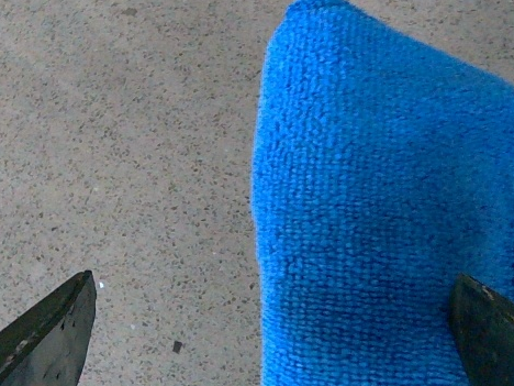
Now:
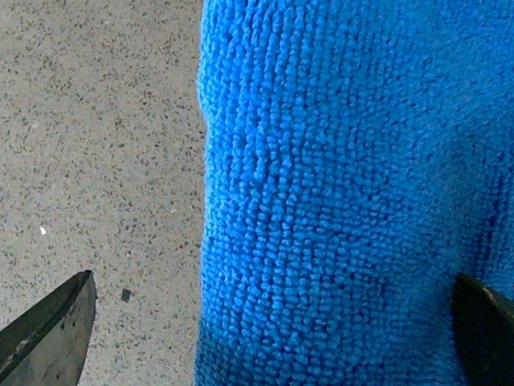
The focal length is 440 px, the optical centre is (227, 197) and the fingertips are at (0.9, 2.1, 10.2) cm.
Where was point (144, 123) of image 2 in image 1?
[195, 188]
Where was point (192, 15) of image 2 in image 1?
[238, 92]
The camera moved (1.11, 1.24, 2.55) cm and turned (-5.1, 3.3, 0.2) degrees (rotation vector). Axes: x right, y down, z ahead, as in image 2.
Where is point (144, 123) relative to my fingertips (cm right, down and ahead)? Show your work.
In image 1: (195, 188)
Lens distortion: small
Corrected for the turn = (195, 188) rotated by (5.1, -3.3, -0.2) degrees = (169, 149)
Shift in y = 149 − 123 = 26 px
Pixels from centre = 149 − 197 = -48 px
Depth = (focal length × move down − pixels from centre × move ahead) / shift = (440 × 1.24 − (-48) × 2.55) / 26 = (545.6 − (-122.4)) / 26 = 668 / 26 = 25.7 cm
Right of the camera = (x − centre x) × depth / focal length = (144 − 227) × 25.7 / 440 = -4.8 cm
Down from the camera = (y − centre y) × depth / focal length = (123 − 197) × 25.7 / 440 = -4.3 cm
From the fingertips = (right, down, depth) − fingertips = (-4.8, -4.3, 25.7) − (0.9, 2.1, 10.2) = (-5.7, -6.4, 15.5) cm
Would the fingertips close on that exact spot? no
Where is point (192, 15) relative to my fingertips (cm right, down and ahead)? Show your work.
In image 1: (238, 92)
Lens distortion: small
Corrected for the turn = (238, 92) rotated by (5.1, -3.3, -0.2) degrees = (212, 50)
Shift in y = 50 − 15 = 35 px
Pixels from centre = 50 − 197 = -147 px
Depth = (focal length × move down − pixels from centre × move ahead) / shift = (440 × 1.24 − (-147) × 2.55) / 35 = (545.6 − (-374.85)) / 35 = 920.45 / 35 = 26.3 cm
Right of the camera = (x − centre x) × depth / focal length = (192 − 227) × 26.3 / 440 = -2.1 cm
Down from the camera = (y − centre y) × depth / focal length = (15 − 197) × 26.3 / 440 = -10.9 cm
From the fingertips = (right, down, depth) − fingertips = (-2.1, -10.9, 26.3) − (0.9, 2.1, 10.2) = (-3.0, -13.0, 16.1) cm
Would the fingertips close on that exact spot? no
